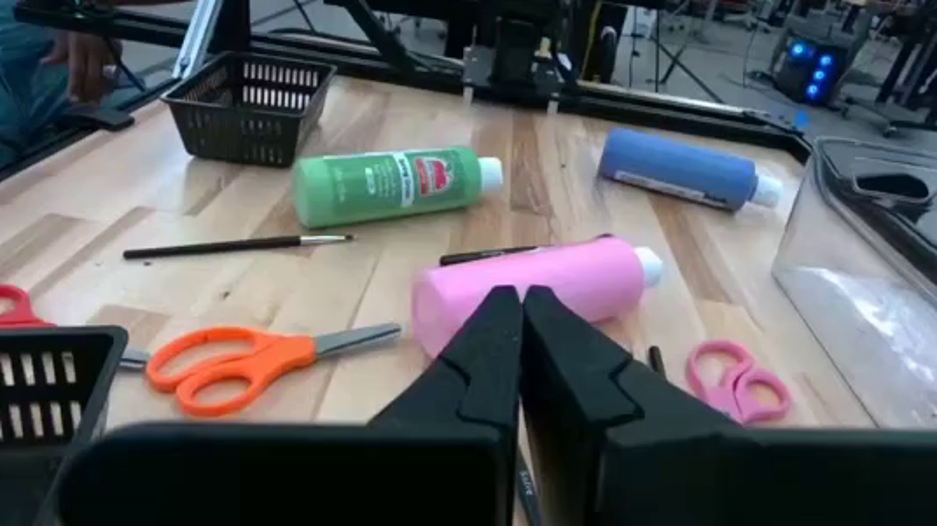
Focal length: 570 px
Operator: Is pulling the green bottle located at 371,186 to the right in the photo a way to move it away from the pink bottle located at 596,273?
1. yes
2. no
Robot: 2. no
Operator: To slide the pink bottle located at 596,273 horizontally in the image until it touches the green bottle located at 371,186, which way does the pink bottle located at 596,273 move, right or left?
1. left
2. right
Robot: 1. left
